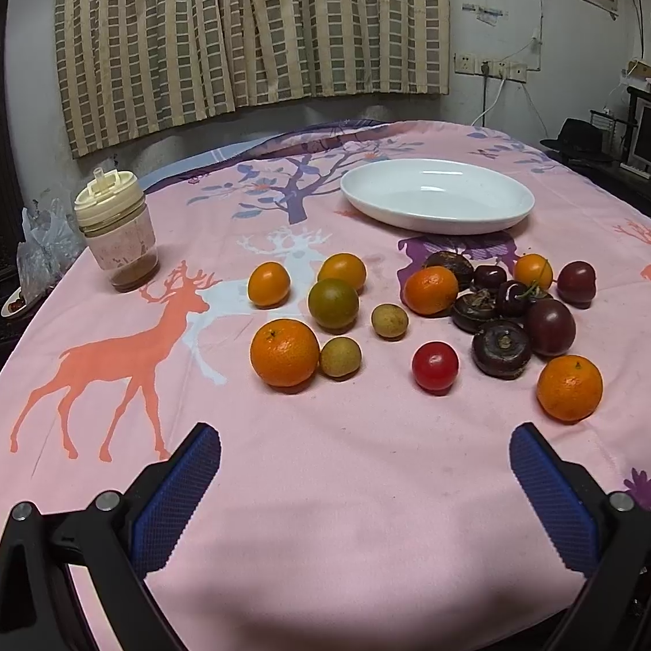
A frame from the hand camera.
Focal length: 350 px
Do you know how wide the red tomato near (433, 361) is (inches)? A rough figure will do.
1 inch.
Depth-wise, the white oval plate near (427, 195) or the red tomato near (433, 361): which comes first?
The red tomato.
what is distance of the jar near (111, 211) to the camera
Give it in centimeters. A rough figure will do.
27 centimeters.
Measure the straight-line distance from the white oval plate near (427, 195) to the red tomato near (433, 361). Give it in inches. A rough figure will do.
13 inches.
